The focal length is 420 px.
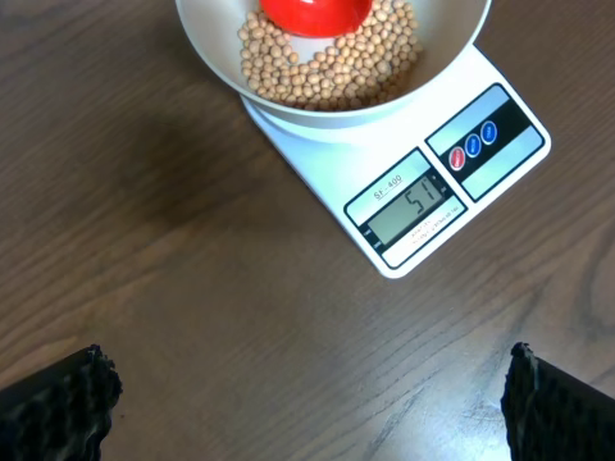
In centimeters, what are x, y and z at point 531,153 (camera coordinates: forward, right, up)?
(28.8, 15.7, 5.4)

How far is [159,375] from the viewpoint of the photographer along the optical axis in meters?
0.294

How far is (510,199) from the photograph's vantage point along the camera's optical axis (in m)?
0.302

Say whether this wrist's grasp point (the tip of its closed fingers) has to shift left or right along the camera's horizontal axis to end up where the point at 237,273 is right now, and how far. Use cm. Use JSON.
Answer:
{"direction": "left", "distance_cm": 5.1}

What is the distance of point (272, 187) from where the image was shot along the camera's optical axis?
12.17 inches

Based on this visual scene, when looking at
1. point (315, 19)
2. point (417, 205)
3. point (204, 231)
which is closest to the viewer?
point (315, 19)

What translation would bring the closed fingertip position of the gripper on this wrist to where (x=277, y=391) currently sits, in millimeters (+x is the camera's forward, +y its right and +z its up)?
(195, -21, -78)

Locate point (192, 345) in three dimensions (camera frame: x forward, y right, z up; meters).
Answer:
(0.296, -0.081, -0.081)

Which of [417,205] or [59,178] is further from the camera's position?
[59,178]

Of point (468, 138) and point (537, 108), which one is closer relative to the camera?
point (468, 138)

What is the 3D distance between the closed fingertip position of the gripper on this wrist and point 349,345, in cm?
20.5

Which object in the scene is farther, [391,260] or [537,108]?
[537,108]

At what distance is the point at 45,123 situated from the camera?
12.73 inches

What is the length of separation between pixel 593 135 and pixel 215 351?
32.0cm

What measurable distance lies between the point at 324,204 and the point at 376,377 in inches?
4.94

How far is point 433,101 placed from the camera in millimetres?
290

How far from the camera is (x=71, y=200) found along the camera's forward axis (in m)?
0.314

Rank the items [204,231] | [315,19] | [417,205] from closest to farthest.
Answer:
1. [315,19]
2. [417,205]
3. [204,231]

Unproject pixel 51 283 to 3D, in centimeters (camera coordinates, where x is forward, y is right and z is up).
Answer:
(30.6, -18.7, -3.9)

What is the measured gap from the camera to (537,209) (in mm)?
300

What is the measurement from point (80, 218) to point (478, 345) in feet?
0.997

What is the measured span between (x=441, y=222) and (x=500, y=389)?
0.123 meters

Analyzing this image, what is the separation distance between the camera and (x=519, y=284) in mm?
293

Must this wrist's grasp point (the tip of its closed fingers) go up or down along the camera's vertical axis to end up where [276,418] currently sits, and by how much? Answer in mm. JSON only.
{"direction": "down", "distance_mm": 96}

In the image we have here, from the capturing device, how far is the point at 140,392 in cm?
29.3

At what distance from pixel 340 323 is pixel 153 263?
14.2 centimetres

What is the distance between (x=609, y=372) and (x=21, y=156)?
0.458m
